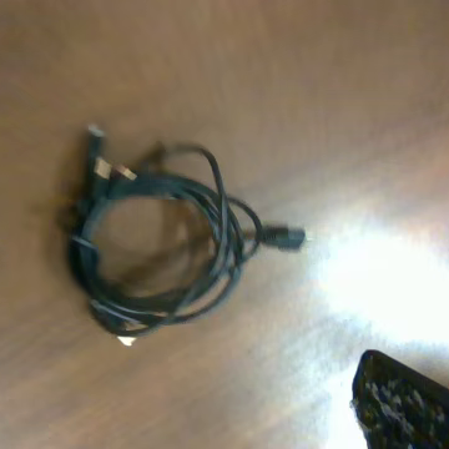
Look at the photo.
- lateral correction for the small plug at (283, 237) (centimetres): right: 11
- the small plug at (283, 237) forward separation from fingertips along the approach axis (centimetres): 26
